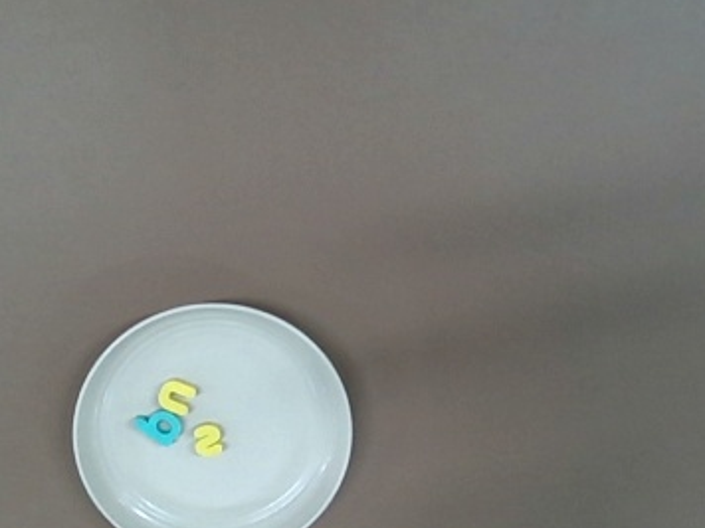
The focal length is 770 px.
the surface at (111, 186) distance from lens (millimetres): 516
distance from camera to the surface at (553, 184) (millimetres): 570
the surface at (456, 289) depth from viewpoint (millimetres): 571
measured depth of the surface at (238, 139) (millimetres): 526
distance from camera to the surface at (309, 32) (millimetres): 524
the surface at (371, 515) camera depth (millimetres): 589
